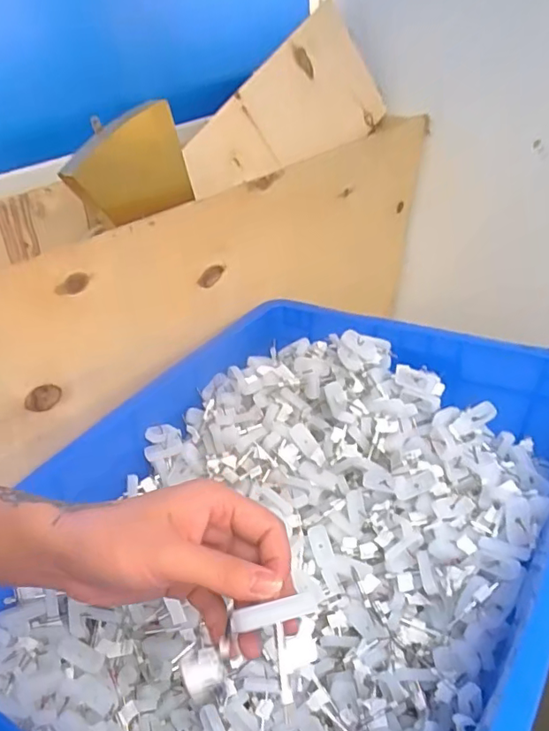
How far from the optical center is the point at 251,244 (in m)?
0.706

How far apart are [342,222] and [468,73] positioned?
1.593 feet

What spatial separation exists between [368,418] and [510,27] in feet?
2.777

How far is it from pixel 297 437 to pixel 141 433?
0.169m

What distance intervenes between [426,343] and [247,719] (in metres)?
0.450

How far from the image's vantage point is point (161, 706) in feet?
1.401

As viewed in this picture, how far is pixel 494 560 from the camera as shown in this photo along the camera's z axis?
1.540 feet

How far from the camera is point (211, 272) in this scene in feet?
2.168

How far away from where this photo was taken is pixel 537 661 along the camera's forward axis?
0.312 m

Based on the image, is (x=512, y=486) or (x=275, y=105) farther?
(x=275, y=105)

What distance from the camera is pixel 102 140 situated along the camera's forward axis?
1.908 feet

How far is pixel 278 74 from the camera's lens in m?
0.862

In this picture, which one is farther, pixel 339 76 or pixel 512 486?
pixel 339 76

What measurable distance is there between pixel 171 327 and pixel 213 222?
0.391ft

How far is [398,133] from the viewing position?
86.9cm

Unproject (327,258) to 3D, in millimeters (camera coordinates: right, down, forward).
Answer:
(73, -146, 873)

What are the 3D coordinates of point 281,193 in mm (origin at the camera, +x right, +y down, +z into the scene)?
(3, -191, 707)

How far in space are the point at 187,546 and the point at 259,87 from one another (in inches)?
29.55

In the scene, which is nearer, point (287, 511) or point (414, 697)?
point (414, 697)

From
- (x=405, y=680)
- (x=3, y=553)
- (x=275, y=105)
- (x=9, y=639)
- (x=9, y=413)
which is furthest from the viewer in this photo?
(x=275, y=105)

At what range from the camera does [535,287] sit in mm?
1034

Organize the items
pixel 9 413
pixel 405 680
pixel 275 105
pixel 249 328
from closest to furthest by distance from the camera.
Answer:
pixel 405 680 < pixel 9 413 < pixel 249 328 < pixel 275 105

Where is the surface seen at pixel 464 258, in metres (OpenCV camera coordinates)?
(0.332, -0.172, 1.075)
